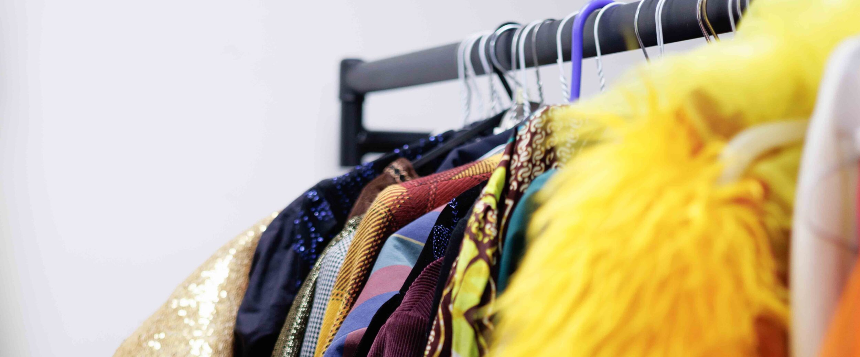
What's the camera depth reading for the wire coat hanger at pixel x=561, y=57, in mm? Digits only.
884
